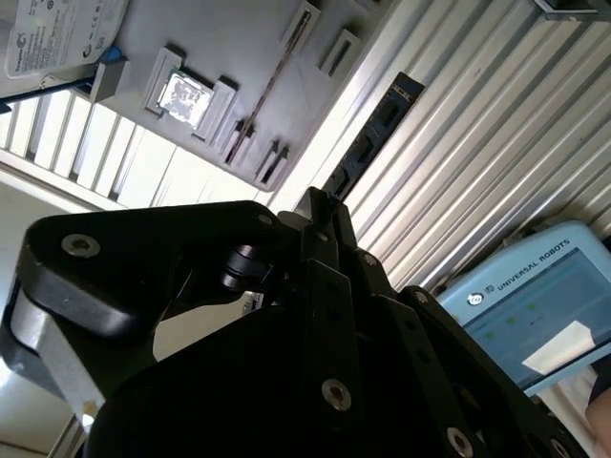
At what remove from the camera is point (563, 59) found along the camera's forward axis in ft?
1.021

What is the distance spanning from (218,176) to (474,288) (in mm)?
282

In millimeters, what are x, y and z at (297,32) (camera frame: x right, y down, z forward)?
(-5, -146, 281)

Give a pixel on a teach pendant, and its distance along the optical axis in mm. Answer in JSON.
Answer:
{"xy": [535, 305], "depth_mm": 401}

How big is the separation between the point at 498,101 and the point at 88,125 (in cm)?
36.6

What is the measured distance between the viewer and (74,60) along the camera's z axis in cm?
25.2

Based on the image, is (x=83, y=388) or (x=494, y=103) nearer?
(x=83, y=388)

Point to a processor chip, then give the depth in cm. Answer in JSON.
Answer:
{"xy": [182, 95], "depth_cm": 30.8}

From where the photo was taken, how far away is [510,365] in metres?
0.452

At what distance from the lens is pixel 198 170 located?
0.360 meters

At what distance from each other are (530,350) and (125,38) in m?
0.522

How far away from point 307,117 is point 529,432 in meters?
0.292

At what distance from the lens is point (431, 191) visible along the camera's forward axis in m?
0.371

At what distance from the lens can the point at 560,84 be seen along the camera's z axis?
321mm

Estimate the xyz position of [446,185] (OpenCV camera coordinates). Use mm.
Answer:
(139, -42, 369)

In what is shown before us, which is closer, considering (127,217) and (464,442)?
(464,442)

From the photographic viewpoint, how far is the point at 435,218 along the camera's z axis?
1.268ft

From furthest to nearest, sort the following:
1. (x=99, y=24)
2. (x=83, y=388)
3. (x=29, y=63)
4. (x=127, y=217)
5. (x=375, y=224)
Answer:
(x=375, y=224)
(x=99, y=24)
(x=29, y=63)
(x=127, y=217)
(x=83, y=388)

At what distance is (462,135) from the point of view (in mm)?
343
